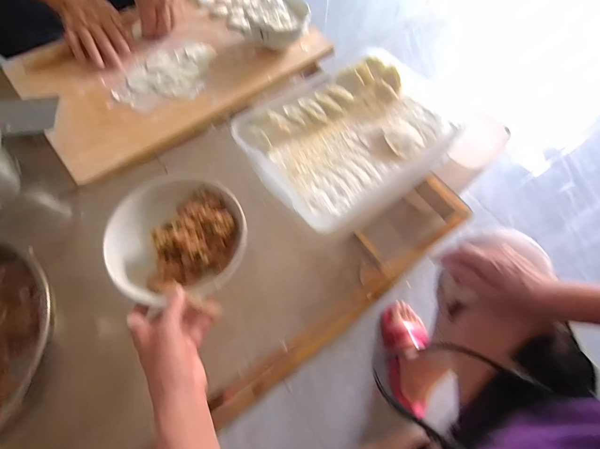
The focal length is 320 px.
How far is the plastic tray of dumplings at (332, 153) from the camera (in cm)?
47.9
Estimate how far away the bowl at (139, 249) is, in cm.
43.6
